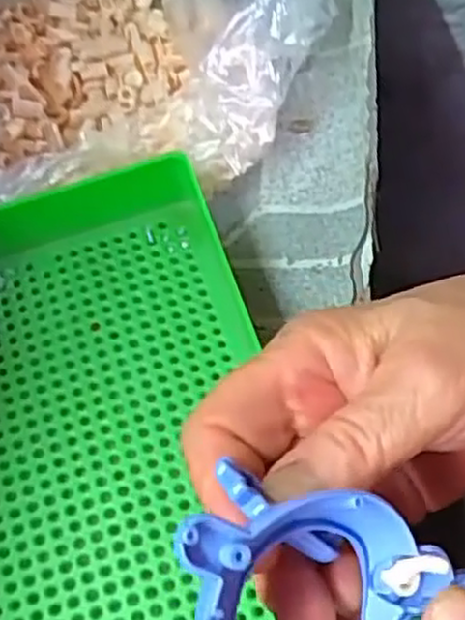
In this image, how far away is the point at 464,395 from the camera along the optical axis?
0.18 meters

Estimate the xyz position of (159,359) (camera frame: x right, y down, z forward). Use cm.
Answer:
(-3.1, 2.2, 32.8)

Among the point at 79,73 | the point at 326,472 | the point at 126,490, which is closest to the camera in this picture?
the point at 326,472

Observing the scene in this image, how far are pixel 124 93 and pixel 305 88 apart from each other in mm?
93

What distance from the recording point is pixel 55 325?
0.34 metres

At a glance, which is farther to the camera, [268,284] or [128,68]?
[128,68]

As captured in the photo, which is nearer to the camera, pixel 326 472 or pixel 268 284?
pixel 326 472

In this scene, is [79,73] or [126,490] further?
[79,73]

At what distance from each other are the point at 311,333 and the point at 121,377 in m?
0.14

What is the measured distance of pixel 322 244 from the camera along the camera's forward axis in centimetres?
36.1

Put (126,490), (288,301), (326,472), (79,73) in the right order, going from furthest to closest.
(79,73) > (288,301) > (126,490) > (326,472)

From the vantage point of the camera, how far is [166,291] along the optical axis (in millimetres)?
345

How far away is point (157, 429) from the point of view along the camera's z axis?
311mm

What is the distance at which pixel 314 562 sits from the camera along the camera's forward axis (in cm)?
18.1

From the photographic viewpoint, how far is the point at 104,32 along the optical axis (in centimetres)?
40.7

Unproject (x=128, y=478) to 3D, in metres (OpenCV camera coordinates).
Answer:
(-0.041, 0.067, 0.302)

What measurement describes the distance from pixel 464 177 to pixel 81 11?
436mm

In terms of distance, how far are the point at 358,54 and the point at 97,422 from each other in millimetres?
236

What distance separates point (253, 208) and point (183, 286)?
60mm

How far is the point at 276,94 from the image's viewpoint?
1.209 feet

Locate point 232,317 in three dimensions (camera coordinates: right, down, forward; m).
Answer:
(0.001, 0.004, 0.334)

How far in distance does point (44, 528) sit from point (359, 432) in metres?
0.16

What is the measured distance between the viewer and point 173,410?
1.033ft
